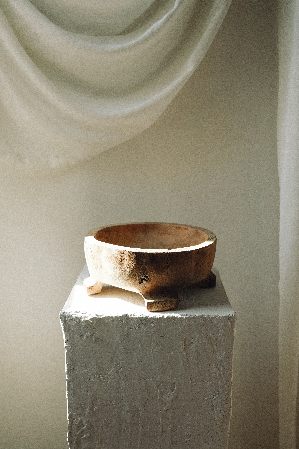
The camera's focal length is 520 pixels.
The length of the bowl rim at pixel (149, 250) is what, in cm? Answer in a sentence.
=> The real-world length of the bowl rim at pixel (149, 250) comes to approximately 31.2 centimeters.
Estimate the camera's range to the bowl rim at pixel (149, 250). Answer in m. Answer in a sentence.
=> The camera sees the bowl rim at pixel (149, 250) at a depth of 1.169 meters.
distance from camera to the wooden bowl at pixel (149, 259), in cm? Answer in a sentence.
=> Looking through the camera, the wooden bowl at pixel (149, 259) is about 116.0 centimeters away.
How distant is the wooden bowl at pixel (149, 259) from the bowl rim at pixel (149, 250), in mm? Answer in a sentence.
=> In the real scene, the bowl rim at pixel (149, 250) and the wooden bowl at pixel (149, 259) are separated by 23 millimeters, point to point.
